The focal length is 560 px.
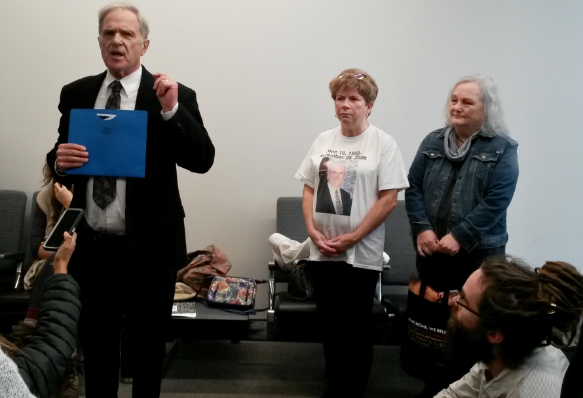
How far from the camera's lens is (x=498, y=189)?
2.48 meters

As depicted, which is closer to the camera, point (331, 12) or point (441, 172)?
point (441, 172)

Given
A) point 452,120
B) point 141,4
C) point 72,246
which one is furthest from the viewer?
point 141,4

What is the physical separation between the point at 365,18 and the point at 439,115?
828 mm

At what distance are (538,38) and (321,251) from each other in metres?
2.35

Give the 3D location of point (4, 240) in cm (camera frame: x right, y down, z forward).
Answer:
(-182, 27, 359)

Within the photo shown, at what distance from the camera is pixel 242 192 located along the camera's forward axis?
387cm

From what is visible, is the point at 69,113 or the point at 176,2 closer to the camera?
the point at 69,113

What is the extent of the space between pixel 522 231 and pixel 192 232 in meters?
2.29

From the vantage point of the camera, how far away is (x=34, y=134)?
12.5ft

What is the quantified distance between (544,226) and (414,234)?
172 cm

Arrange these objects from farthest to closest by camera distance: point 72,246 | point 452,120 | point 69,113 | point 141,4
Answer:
1. point 141,4
2. point 452,120
3. point 69,113
4. point 72,246

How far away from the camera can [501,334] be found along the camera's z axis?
4.93 feet

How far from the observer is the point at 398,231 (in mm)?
3620

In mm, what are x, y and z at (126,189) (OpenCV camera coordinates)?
(-554, -31, 1893)

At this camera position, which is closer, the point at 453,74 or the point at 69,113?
the point at 69,113

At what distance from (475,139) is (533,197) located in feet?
5.28

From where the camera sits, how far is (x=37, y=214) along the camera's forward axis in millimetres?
3415

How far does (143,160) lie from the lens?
1.85m

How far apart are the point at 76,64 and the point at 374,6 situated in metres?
2.03

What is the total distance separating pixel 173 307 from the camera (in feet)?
10.3

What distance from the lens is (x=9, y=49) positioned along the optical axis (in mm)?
3735

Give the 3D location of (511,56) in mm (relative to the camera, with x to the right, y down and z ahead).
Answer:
(1509, -973, 3835)
